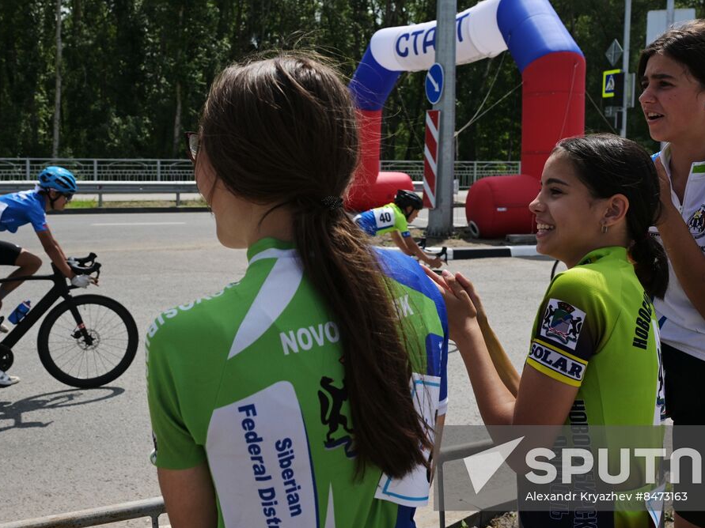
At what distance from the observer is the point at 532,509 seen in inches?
74.9

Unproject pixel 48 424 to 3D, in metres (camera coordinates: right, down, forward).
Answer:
(-2.08, 1.10, 5.72)

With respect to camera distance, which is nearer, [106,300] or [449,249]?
[106,300]

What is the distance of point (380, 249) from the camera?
1466 mm

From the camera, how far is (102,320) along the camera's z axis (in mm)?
6677

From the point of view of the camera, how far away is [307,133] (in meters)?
1.30

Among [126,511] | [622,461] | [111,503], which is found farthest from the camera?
[111,503]

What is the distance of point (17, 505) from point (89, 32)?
36158 millimetres

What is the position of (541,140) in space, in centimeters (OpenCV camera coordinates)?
(328, -214, 1385)

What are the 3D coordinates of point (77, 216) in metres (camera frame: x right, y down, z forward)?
(-6.53, -1.13, 19.64)

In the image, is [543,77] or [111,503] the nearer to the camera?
[111,503]

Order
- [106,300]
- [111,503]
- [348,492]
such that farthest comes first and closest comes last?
[106,300]
[111,503]
[348,492]

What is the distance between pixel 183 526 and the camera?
4.19 ft

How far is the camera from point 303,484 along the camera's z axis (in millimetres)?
1272

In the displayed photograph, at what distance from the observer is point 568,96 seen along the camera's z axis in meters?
13.5

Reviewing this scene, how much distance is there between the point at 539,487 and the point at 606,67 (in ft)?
146

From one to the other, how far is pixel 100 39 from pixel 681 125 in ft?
126

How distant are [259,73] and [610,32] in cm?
4465

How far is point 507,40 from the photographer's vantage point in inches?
571

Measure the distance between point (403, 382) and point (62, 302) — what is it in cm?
579

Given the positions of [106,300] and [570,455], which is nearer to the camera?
[570,455]

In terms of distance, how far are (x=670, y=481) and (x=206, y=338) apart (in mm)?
1923

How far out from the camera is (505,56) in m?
40.1
